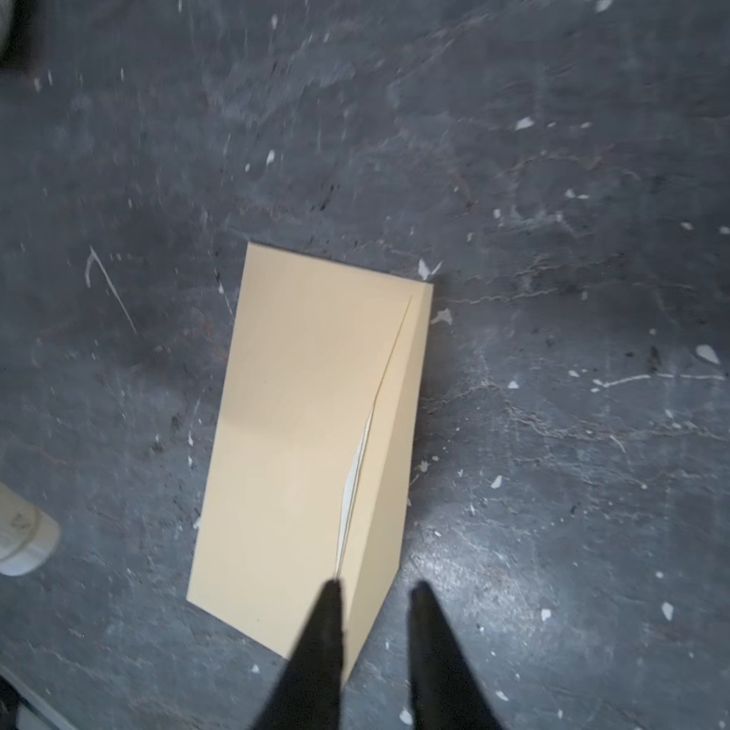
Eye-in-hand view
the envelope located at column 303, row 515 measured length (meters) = 0.22
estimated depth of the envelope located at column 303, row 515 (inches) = 9
